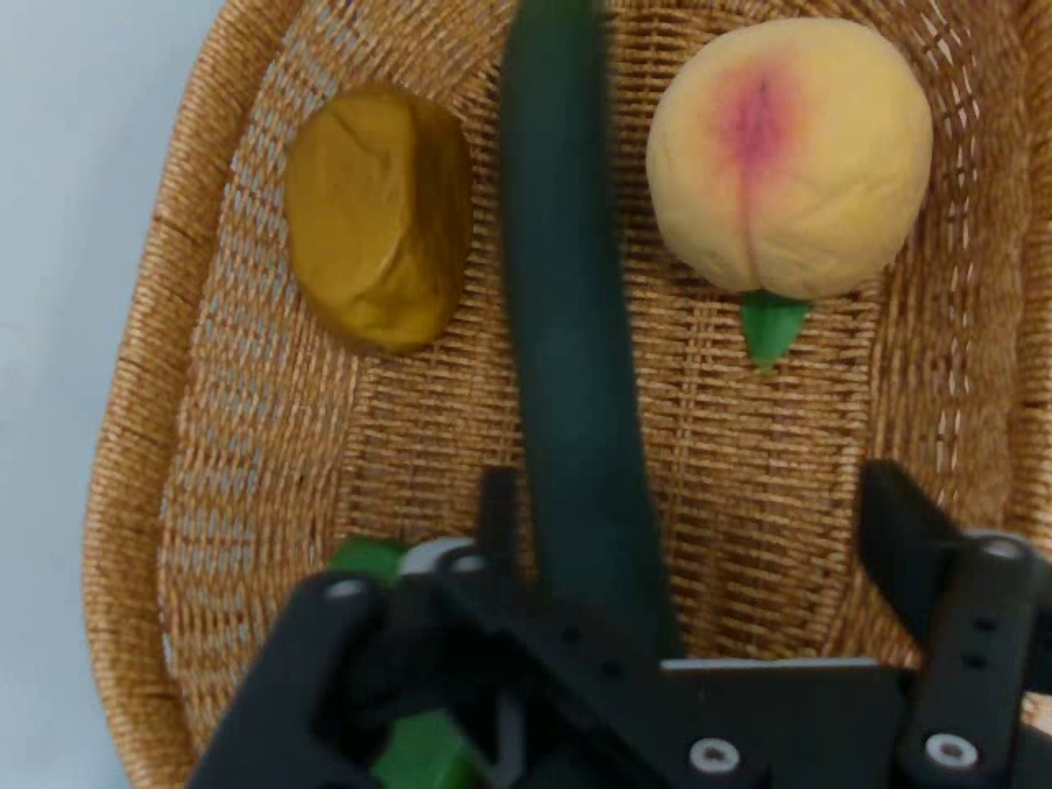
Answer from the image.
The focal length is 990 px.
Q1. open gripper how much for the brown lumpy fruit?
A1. My estimate is 6.1 cm.

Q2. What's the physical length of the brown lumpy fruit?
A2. About 8.7 cm, I think.

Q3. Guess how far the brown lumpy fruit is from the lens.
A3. 31.2 cm.

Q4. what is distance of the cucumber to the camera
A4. It's about 26.0 cm away.

